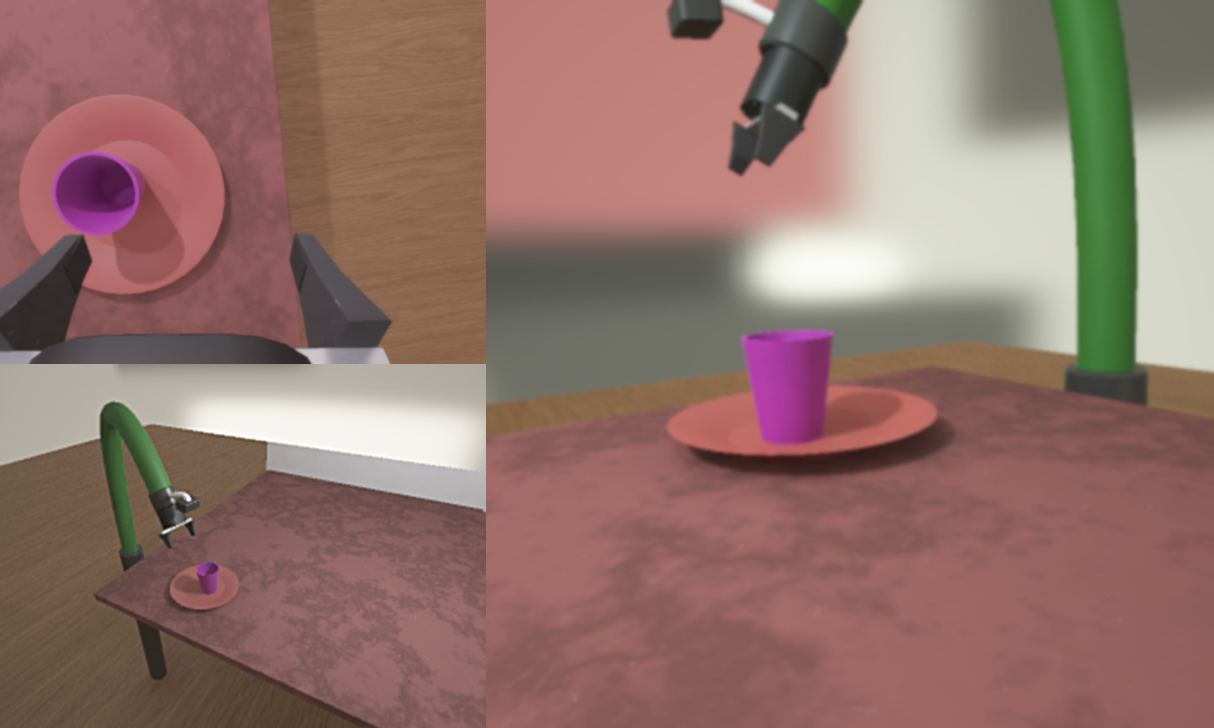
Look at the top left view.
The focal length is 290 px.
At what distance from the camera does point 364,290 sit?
4.077ft

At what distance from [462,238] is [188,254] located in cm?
136.9

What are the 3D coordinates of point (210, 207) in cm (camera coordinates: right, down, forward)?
(-3.9, 3.1, 33.7)

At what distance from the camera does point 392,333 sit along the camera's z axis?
4.200ft

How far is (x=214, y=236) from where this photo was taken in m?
0.336

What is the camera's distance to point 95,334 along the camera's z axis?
1.139 feet

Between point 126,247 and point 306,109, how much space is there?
0.954m

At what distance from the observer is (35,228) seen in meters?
0.307

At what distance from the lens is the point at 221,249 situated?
1.183 feet

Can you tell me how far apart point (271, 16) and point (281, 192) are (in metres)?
0.960

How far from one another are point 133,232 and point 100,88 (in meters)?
0.176

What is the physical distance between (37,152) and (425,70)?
4.449ft

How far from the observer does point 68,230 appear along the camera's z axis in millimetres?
322

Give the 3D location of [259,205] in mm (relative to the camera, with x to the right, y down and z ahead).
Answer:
(19, 30, 363)

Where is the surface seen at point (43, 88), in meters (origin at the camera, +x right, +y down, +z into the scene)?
(-0.231, -0.108, 0.312)

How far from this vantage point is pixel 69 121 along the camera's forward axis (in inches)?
11.96

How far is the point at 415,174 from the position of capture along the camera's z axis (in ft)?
4.022
